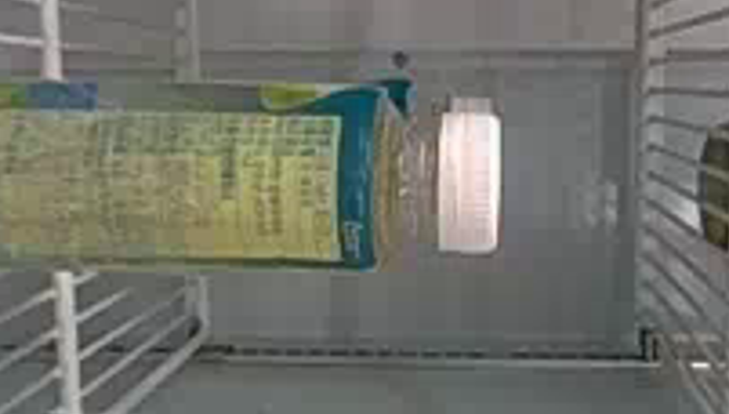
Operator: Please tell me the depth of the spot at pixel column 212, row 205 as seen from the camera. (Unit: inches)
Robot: Seen from the camera, the spot at pixel column 212, row 205 lies at a depth of 8.4 inches.
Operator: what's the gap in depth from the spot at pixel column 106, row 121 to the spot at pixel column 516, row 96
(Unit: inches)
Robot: Behind the spot at pixel column 106, row 121, at a greater camera distance, sits the spot at pixel column 516, row 96, by 10.5 inches.
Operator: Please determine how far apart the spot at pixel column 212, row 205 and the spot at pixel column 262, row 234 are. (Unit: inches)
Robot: Going straight from the spot at pixel column 212, row 205 to the spot at pixel column 262, row 234 covers 0.6 inches.
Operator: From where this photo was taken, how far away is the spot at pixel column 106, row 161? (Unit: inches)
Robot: The spot at pixel column 106, row 161 is at a depth of 8.6 inches.
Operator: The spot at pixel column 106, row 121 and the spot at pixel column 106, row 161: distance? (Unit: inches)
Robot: In the real scene, the spot at pixel column 106, row 121 and the spot at pixel column 106, row 161 are separated by 0.4 inches, point to point.
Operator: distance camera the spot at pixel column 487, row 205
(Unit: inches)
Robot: The spot at pixel column 487, row 205 lies at roughly 8.5 inches from the camera.
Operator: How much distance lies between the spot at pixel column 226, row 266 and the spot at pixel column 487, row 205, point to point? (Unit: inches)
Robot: The vector from the spot at pixel column 226, row 266 to the spot at pixel column 487, row 205 has a length of 3.0 inches.
